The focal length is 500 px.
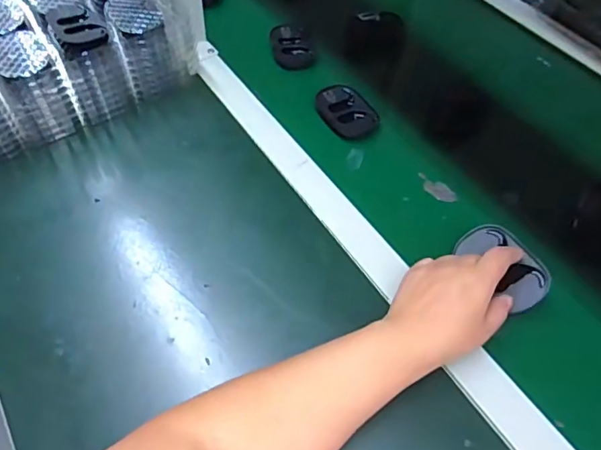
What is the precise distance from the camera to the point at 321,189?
55.8 cm

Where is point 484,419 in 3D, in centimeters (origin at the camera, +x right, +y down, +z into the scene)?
(15.1, 16.2, 42.3)

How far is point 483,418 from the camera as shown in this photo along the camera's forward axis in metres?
0.423

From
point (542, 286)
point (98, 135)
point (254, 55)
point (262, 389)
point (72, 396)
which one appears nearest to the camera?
point (262, 389)

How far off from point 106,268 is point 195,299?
3.90 inches

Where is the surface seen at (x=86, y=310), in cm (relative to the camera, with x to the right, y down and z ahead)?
(-20.5, 8.2, 45.9)

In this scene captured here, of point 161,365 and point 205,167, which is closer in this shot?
point 161,365

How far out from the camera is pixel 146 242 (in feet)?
1.649

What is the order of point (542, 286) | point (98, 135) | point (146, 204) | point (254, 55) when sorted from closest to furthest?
point (542, 286) → point (146, 204) → point (98, 135) → point (254, 55)

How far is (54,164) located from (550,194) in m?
0.554

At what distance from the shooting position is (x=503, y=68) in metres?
0.730

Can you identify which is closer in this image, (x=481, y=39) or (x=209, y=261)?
(x=209, y=261)

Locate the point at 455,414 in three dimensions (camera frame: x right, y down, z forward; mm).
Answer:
(128, 158, 424)

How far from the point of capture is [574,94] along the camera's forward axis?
699mm

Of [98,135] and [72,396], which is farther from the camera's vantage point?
[98,135]

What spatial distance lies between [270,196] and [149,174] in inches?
5.63

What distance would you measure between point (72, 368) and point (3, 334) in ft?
0.264

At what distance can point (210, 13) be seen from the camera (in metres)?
0.742

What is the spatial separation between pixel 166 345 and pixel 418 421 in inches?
9.01

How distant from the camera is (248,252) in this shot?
512mm

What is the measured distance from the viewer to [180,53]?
0.618 metres

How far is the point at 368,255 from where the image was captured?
503 millimetres

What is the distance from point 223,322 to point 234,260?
6.8cm
